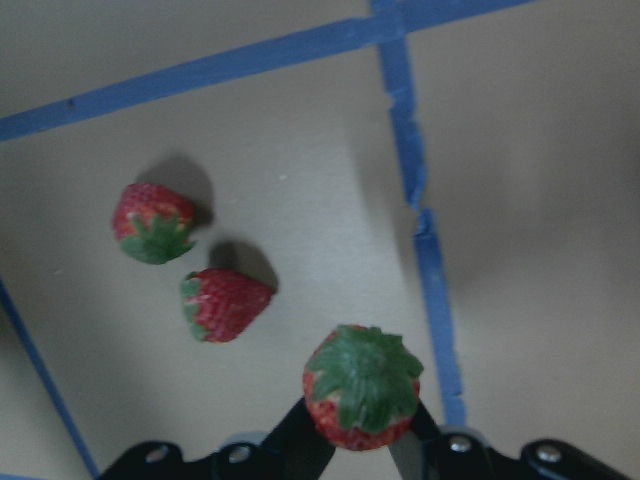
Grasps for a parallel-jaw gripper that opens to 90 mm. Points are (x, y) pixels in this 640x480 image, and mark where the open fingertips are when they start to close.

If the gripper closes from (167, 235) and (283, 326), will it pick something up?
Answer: No

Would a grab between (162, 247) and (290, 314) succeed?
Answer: No

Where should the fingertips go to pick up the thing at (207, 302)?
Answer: [[213, 232], [258, 346]]

